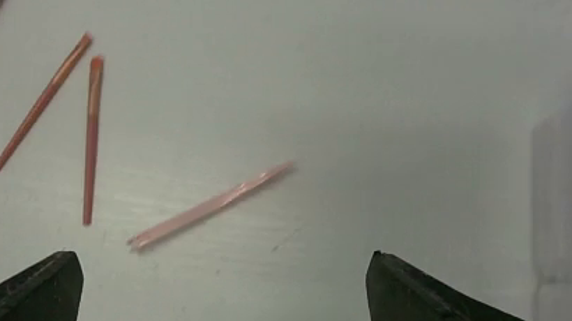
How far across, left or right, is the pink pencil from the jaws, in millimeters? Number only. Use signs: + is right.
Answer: -8
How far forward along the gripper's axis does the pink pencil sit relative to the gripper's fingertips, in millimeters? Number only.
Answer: 126
